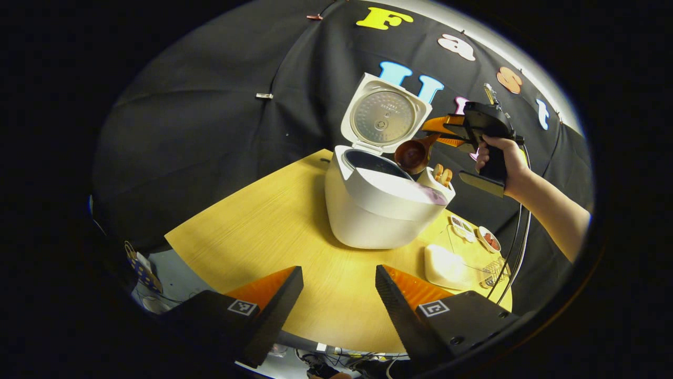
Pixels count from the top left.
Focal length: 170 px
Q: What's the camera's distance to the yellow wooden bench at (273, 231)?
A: around 0.33 metres
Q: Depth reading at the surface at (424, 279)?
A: around 0.33 metres
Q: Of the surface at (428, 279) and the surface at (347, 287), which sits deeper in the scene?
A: the surface at (428, 279)
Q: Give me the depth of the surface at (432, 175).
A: around 0.56 metres
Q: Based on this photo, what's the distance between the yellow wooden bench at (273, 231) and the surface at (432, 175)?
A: around 0.58 metres
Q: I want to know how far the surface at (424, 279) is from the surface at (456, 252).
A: around 0.26 metres
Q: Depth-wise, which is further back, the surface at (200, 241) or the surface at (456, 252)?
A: the surface at (456, 252)
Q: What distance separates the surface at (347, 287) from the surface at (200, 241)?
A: around 0.30 metres
